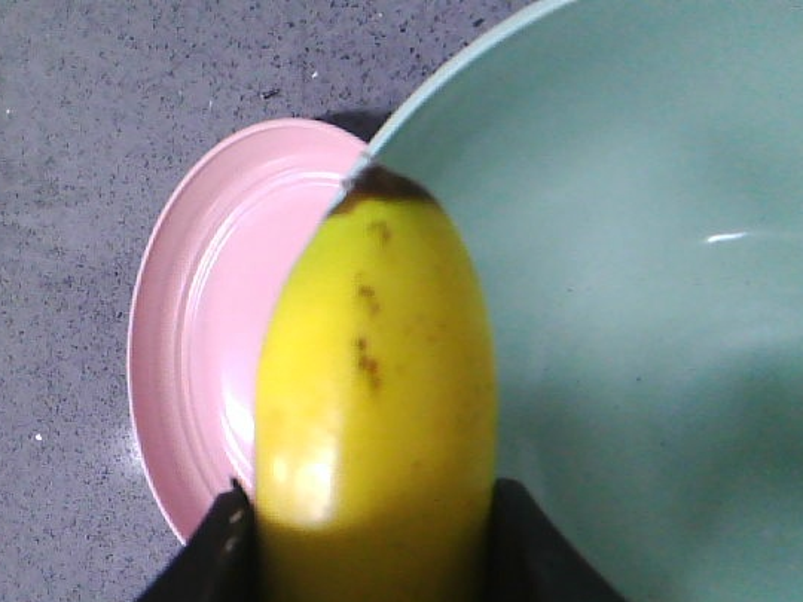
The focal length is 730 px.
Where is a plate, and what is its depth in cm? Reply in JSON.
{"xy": [235, 226], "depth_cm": 34.9}
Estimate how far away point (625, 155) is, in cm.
18.5
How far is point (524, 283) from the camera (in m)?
0.215
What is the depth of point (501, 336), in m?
0.223
